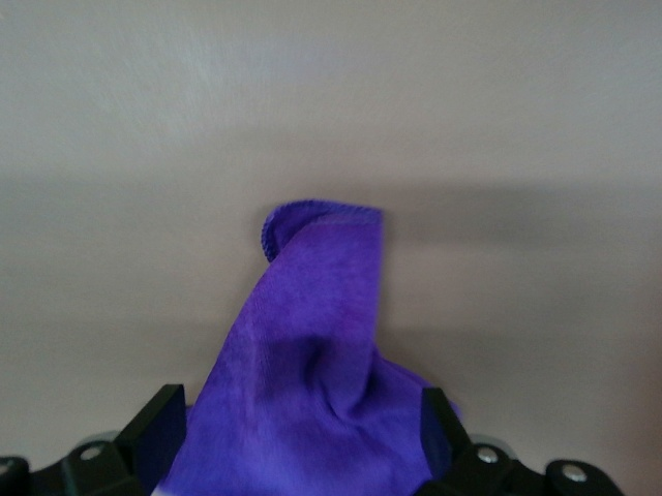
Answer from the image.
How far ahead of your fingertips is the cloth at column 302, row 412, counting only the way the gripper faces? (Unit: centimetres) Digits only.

3.1

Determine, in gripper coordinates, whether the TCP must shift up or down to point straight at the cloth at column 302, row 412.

down

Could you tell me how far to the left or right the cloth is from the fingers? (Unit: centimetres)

0.4 to the left

